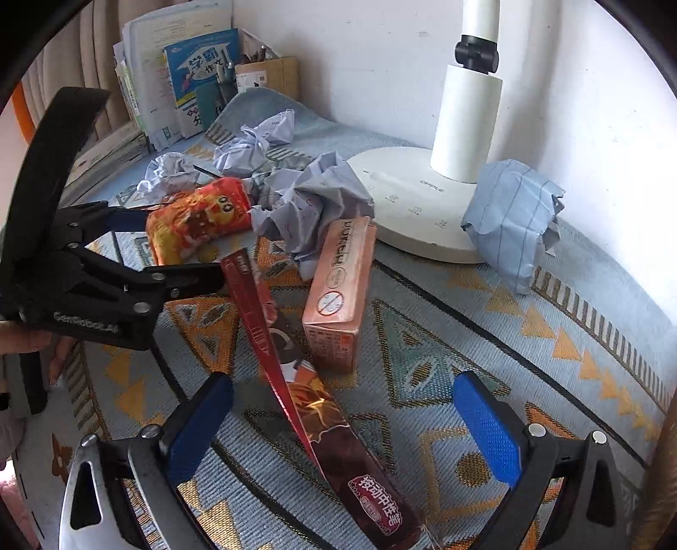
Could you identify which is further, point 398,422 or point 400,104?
point 400,104

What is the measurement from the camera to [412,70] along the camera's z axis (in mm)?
276

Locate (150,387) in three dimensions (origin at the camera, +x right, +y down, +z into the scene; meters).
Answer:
(-0.112, 0.057, 0.118)

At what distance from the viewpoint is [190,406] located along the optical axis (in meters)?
0.077

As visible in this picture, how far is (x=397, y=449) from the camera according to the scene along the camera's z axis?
102mm

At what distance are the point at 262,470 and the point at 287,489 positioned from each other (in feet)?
0.048

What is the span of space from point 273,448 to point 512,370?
134 millimetres

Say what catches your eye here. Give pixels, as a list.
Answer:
- peach carton [339, 296]
- dark red pen box [322, 406]

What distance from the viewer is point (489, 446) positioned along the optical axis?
71mm

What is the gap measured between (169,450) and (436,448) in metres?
0.110

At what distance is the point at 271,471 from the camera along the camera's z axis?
9.6 cm

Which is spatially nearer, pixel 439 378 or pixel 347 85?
pixel 439 378

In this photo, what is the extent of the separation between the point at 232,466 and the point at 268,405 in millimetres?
37

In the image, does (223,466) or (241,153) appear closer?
(223,466)

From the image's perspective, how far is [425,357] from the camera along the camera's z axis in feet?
0.431

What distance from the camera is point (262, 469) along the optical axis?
9.6 cm

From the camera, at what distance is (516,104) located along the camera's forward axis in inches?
8.39

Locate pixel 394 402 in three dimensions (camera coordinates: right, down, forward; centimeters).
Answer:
(2.7, 5.4, 11.7)
